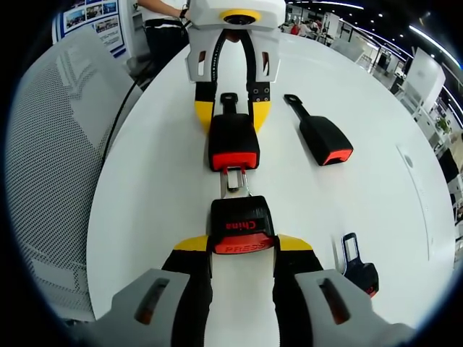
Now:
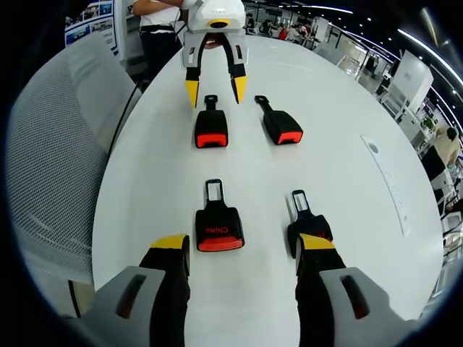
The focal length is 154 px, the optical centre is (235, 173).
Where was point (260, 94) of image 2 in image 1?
[290, 93]
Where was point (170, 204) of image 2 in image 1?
hidden
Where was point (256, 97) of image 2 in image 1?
[286, 96]
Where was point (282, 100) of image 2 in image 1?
[315, 101]
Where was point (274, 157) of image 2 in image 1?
[319, 184]
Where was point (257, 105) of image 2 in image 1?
[288, 108]
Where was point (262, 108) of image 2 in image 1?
[297, 112]
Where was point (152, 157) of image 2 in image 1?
[150, 182]
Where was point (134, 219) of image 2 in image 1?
[131, 270]
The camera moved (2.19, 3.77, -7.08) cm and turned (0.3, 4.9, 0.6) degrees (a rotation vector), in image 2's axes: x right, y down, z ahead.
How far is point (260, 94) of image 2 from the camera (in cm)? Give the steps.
Same point in image 1: (290, 93)
Lens distortion: too large to triangulate
Depth by eye ≈ 34.7 cm
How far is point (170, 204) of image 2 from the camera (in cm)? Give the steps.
Same point in image 1: hidden, so can't triangulate
Depth by eye ≈ 18.3 cm
